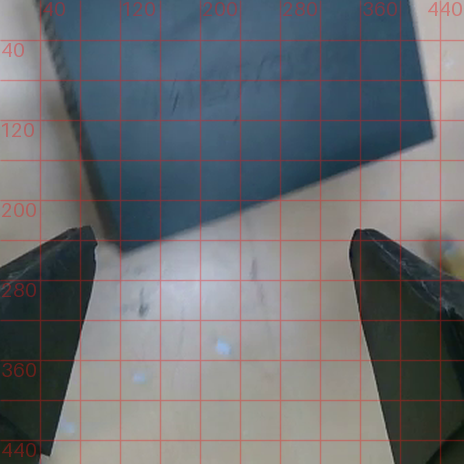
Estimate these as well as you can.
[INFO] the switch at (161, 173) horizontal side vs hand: Left
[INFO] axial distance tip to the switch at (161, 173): 0.043 m
